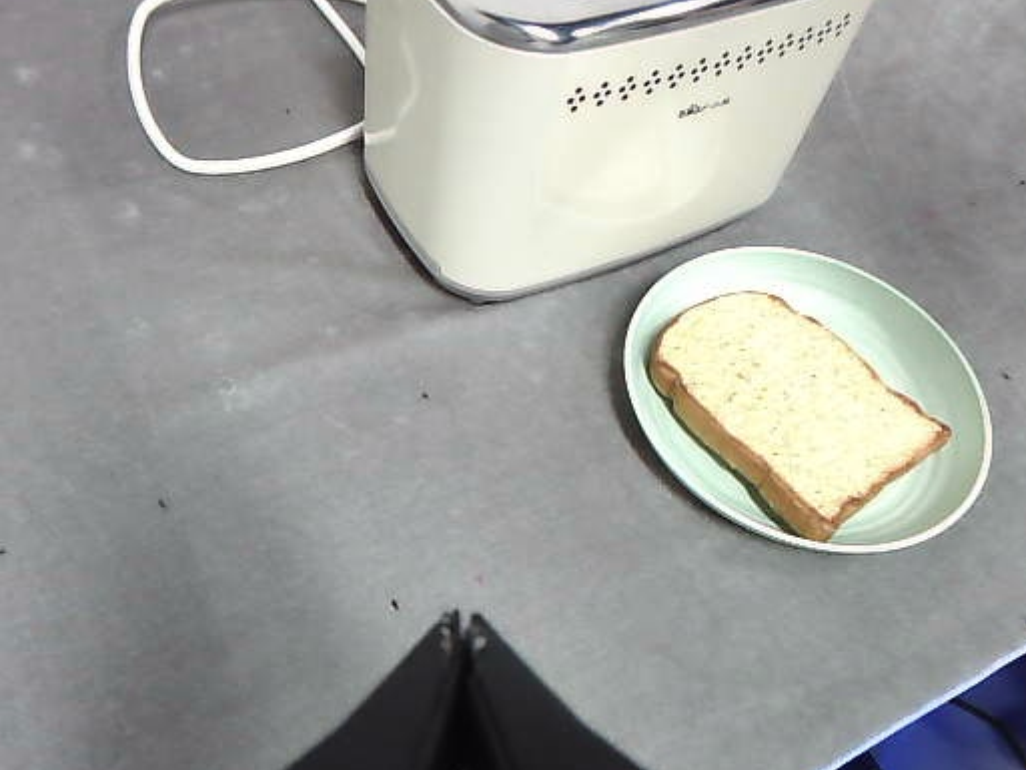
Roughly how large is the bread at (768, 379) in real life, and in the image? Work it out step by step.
True size ≈ 13.8 cm
Edge pixels: (694, 307), (879, 487)
Size in the image = sqrt((879 - 694)^2 + (487 - 307)^2) = 258 px
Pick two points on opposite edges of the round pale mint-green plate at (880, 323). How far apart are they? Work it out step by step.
True size ≈ 19.7 cm
Edge pixels: (634, 315), (980, 488)
Size in the image = sqrt((980 - 634)^2 + (488 - 315)^2) = 387 px
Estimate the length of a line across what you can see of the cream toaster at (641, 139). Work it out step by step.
True size ≈ 24.5 cm
Edge pixels: (365, 139), (800, 139)
Size in the image = 800 - 365 = 435 px
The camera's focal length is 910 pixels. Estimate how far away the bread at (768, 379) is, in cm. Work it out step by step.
Distance = focal length * true size / size in the image = 910 * 13.8 / 258 = 48.7 cm
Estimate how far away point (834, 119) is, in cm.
64.9
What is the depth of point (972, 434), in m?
0.49
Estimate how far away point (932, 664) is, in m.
0.44
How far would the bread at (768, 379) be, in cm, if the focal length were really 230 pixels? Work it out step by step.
Distance = focal length * true size / size in the image = 230 * 13.8 / 258 = 12.3 cm
